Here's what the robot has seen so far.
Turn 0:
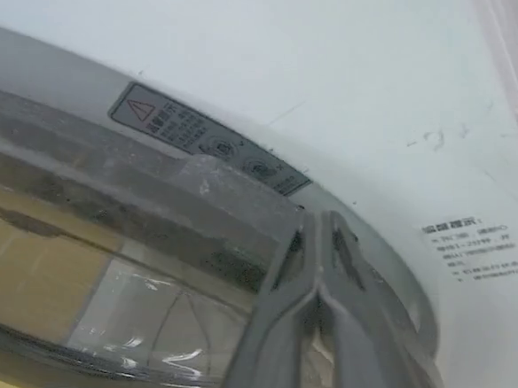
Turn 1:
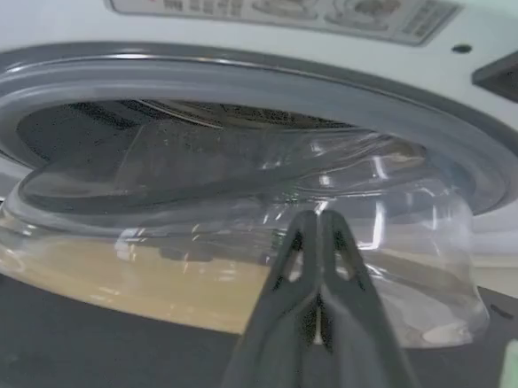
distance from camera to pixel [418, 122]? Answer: ~14.2 centimeters
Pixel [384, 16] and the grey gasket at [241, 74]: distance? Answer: ~4.9 centimeters
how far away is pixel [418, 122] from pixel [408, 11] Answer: ~5.1 centimeters
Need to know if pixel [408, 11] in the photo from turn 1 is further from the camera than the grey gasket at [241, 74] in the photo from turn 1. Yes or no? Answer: no
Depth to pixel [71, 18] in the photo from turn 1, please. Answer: ~12.3 centimeters
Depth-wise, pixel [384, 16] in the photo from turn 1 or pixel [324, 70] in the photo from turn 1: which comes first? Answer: pixel [384, 16] in the photo from turn 1
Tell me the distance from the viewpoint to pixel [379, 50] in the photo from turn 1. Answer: ~11.6 centimeters
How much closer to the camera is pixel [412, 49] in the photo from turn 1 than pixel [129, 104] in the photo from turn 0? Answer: 2.3 centimeters
